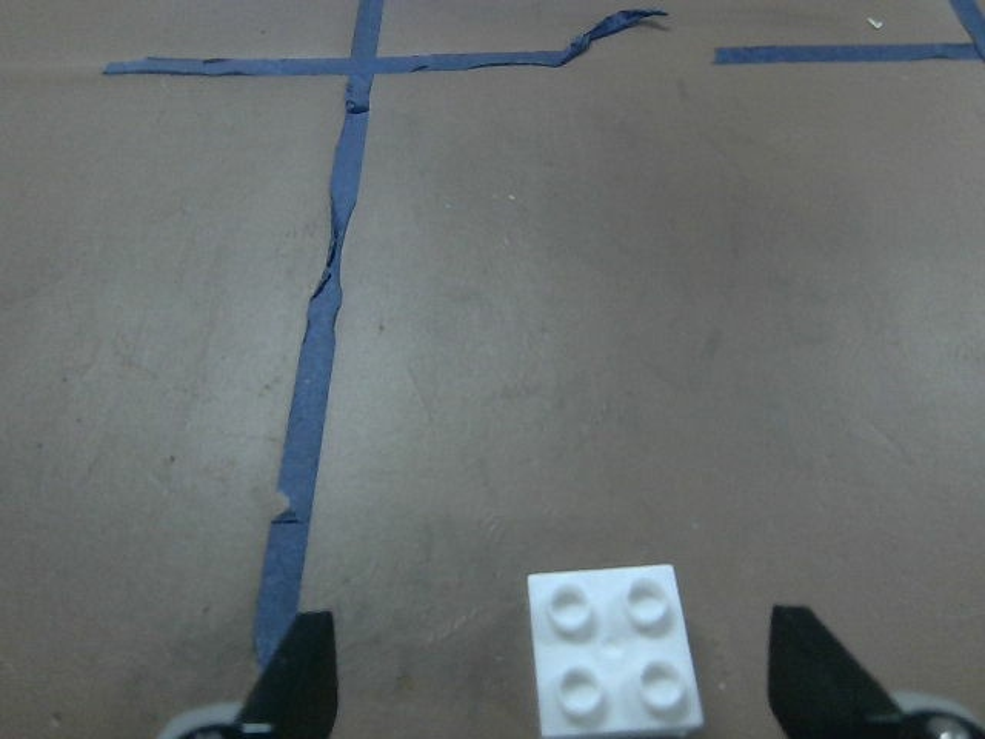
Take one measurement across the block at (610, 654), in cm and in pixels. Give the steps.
Physical size: about 3.2 cm
Opposite edges: (534, 661), (689, 647)
Size in pixels = sqrt((689 - 534)^2 + (661 - 647)^2) = 156 px
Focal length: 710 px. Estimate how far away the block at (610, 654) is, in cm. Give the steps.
Depth = focal length * physical size / size in pixels = 710 * 3.2 / 156 = 14.6 cm
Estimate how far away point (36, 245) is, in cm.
23.6
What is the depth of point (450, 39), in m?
0.286
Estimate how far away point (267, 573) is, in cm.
17.7
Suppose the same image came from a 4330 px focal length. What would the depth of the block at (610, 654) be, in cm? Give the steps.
Depth = focal length * physical size / size in pixels = 4330 * 3.2 / 156 = 88.8 cm
